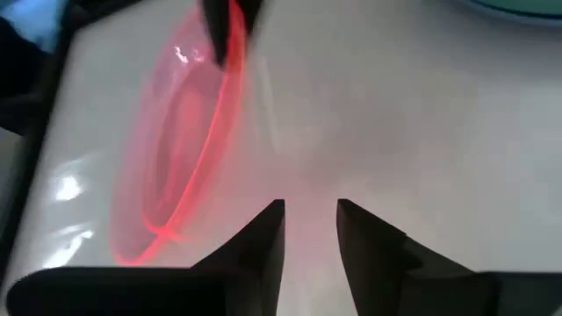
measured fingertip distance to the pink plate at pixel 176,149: 218 mm.
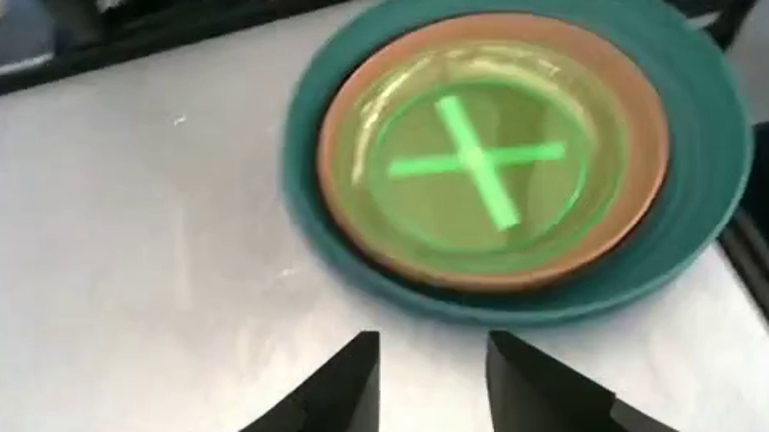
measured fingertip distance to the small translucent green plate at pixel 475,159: 193 mm.
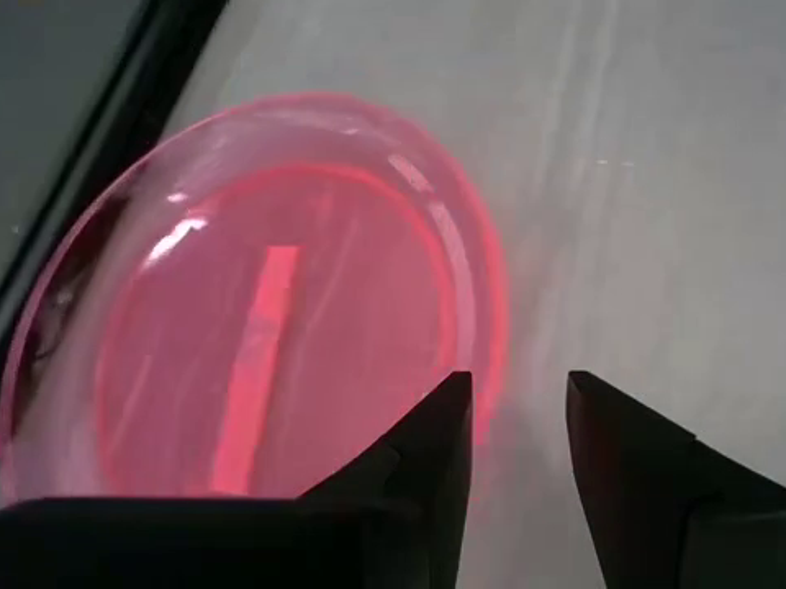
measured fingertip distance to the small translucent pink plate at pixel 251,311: 99 mm.
